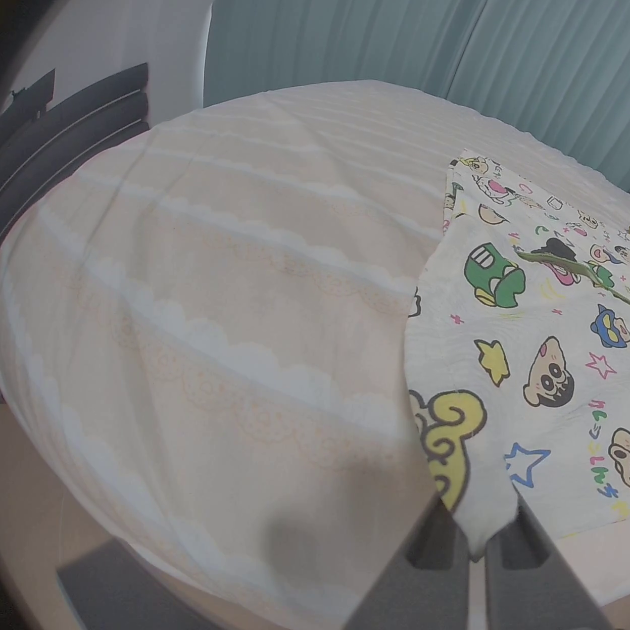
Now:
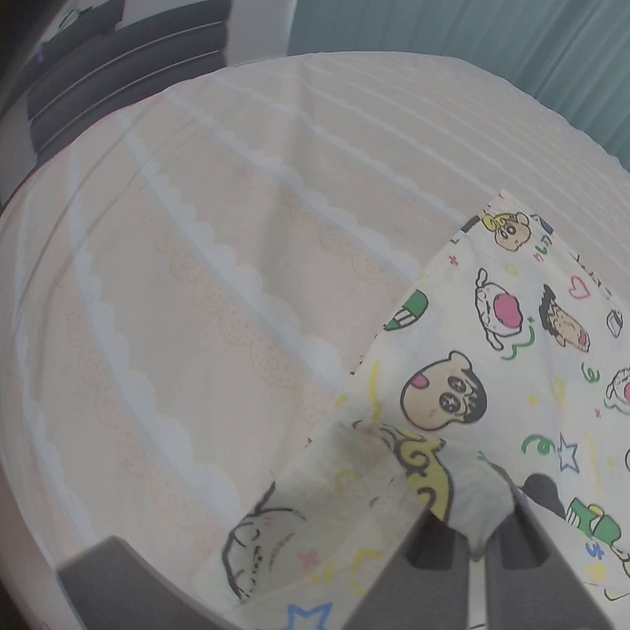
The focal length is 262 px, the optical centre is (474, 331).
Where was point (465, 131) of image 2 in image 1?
[415, 127]
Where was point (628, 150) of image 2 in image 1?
[537, 125]
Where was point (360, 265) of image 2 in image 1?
[404, 186]
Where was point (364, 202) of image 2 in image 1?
[385, 163]
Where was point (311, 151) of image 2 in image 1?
[331, 142]
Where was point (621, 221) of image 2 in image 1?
[545, 170]
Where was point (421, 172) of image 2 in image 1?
[406, 149]
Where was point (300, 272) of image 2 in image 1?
[373, 188]
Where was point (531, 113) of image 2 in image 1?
[451, 111]
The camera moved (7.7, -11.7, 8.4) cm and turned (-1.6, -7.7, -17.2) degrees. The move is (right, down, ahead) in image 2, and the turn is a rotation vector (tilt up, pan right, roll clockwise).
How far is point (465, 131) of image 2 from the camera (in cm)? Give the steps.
In image 1: (415, 127)
Lens distortion: too large to triangulate
Estimated depth ≈ 32.1 cm
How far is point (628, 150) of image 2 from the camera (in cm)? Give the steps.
In image 1: (537, 125)
Lens distortion: too large to triangulate
Estimated depth ≈ 99.9 cm
